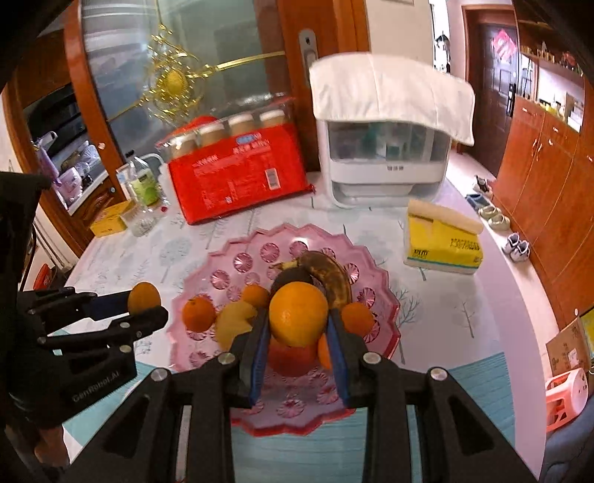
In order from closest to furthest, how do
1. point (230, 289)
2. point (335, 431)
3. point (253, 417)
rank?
point (253, 417) → point (335, 431) → point (230, 289)

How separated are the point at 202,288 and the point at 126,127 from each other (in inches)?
25.31

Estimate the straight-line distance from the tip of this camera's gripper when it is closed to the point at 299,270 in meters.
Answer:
0.17

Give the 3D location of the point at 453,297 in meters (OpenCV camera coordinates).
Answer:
(0.242, 0.065, 0.287)

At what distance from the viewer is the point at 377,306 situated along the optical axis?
247 millimetres

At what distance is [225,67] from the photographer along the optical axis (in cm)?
40.0

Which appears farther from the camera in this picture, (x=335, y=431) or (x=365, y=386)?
(x=335, y=431)

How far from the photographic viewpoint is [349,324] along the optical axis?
224 mm

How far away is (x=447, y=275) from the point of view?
12.38 inches

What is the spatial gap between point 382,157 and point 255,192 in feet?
0.86

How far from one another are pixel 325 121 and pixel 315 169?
0.25 m

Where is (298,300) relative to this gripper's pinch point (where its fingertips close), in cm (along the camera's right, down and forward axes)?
(-0.1, -1.4, -2.0)

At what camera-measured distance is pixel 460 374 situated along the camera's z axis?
0.693 feet

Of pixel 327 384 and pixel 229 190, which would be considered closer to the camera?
pixel 327 384

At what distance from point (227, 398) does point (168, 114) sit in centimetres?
69.6

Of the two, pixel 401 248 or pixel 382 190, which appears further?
pixel 382 190

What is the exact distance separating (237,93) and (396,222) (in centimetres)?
49.9

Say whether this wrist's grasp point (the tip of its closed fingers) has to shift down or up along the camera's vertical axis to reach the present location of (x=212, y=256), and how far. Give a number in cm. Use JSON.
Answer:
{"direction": "up", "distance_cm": 3.6}

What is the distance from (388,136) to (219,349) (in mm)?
426

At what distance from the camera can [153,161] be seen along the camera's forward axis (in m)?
0.51

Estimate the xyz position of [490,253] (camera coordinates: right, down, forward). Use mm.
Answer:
(376, -3, 323)

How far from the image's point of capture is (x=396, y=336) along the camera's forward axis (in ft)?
0.66

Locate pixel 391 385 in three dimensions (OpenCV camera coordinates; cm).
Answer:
(3.2, 4.4, 6.2)

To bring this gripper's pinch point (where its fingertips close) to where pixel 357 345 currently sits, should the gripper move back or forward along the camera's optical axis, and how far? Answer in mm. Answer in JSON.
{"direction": "back", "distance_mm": 40}

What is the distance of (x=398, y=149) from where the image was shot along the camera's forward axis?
345 millimetres

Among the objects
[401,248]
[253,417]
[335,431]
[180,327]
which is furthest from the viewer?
[401,248]

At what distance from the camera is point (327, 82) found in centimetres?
26.1
